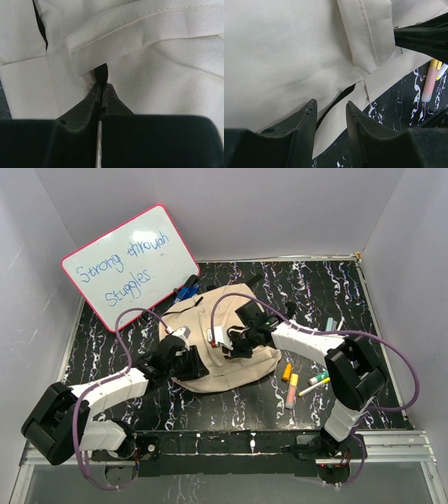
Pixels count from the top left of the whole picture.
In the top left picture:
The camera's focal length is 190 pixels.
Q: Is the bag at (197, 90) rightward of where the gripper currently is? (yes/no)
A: yes
